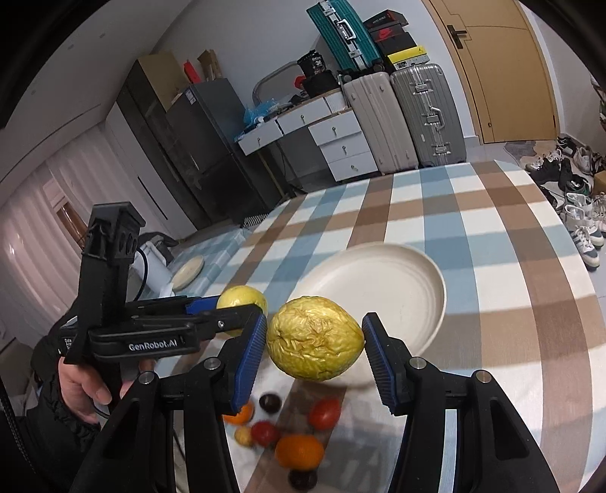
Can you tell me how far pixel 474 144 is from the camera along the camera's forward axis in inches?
57.39

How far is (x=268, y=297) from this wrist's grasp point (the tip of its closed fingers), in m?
0.27

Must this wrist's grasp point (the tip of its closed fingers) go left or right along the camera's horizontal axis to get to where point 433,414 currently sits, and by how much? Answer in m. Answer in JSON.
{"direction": "right", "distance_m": 0.032}

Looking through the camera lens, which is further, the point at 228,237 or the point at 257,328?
the point at 228,237

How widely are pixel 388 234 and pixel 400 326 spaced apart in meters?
0.18

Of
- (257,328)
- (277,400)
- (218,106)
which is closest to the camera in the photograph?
(257,328)

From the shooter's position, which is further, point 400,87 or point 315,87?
point 315,87

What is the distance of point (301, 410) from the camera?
0.683 ft

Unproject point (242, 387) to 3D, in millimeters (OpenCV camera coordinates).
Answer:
(-24, 42, 68)

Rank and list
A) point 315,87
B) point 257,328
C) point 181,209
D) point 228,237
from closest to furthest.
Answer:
point 257,328 < point 228,237 < point 315,87 < point 181,209

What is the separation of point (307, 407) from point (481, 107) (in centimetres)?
223.8

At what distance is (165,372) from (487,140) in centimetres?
243.2

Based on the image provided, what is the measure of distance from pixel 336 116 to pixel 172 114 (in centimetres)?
158.3

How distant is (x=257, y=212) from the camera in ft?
7.27

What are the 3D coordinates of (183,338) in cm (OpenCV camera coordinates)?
(-7.7, 4.5, 11.6)

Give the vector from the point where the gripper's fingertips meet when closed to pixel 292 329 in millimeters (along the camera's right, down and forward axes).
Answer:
(-11, -5, -23)

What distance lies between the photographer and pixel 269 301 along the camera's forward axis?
37.3 centimetres

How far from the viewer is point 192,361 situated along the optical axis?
1.111 ft

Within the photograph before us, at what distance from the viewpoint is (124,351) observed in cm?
10.3

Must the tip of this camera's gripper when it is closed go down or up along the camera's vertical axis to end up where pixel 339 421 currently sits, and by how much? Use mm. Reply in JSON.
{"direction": "down", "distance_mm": 115}

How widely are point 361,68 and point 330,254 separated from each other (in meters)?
1.43

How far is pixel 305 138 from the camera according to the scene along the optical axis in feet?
6.49

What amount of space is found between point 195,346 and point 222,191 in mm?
2340

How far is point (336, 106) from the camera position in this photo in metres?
1.32

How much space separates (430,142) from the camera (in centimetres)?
122.7

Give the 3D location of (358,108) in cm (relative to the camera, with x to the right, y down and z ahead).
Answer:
(28.4, -99.4, 125.2)

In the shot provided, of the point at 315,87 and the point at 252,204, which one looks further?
the point at 252,204
